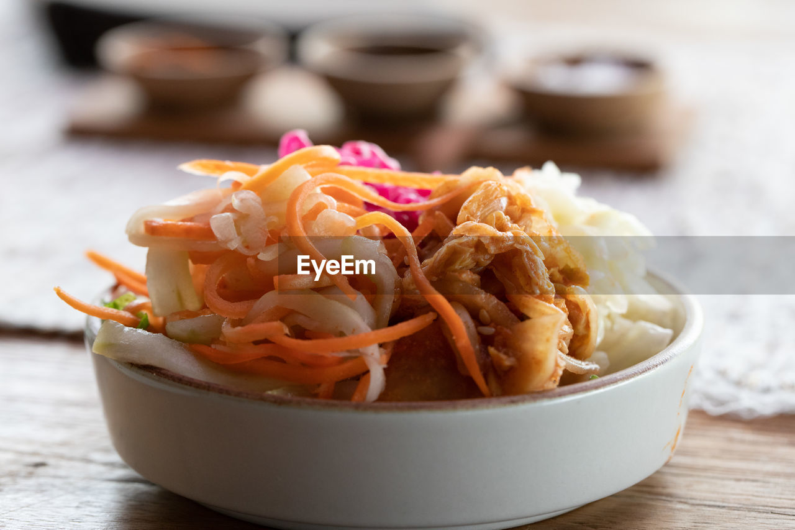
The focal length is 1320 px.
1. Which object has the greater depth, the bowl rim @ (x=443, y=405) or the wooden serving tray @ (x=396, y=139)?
The wooden serving tray
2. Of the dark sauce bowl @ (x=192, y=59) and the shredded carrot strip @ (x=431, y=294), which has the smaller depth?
The shredded carrot strip
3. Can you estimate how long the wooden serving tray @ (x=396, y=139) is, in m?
0.311 metres
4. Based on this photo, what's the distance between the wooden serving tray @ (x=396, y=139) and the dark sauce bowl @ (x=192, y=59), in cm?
17.1 centimetres
